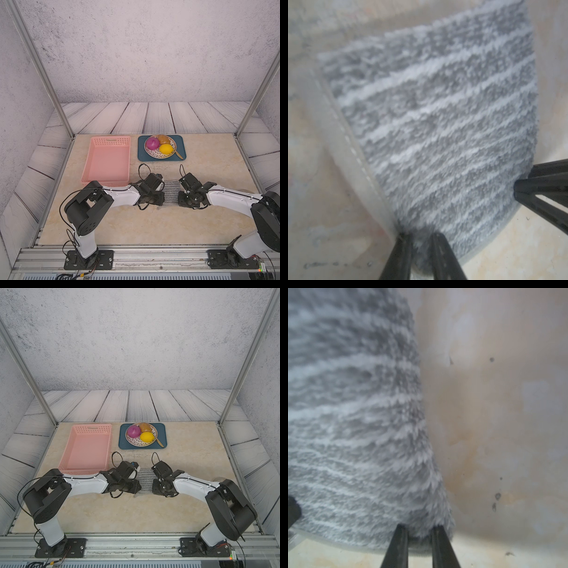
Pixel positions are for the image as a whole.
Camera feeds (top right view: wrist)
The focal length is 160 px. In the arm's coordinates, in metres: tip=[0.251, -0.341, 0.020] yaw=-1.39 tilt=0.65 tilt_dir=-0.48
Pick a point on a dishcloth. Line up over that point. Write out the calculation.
Dishcloth: at (435, 126)
Where the gripper would land: (413, 232)
Gap right in the image ≈ -0.003 m
Gap up in the image ≈ 0.057 m
Image right, in the arm's axes = (cos(yaw), sin(yaw)) = (cos(-1.39), sin(-1.39)) = (0.180, -0.984)
Image up, in the arm's axes = (-sin(yaw), cos(yaw)) = (0.984, 0.180)
Move = gap right * image right + gap up * image up = -0.003 * (0.180, -0.984) + 0.057 * (0.984, 0.180) = (0.056, 0.013) m
New position = tip + move = (0.251, -0.341) + (0.056, 0.013) = (0.307, -0.328) m
Length of the move = sqrt(0.056^2 + 0.013^2) = 0.057 m
Lined up before the move (within 0.02 m)? 0.057 >= 0.02, so no
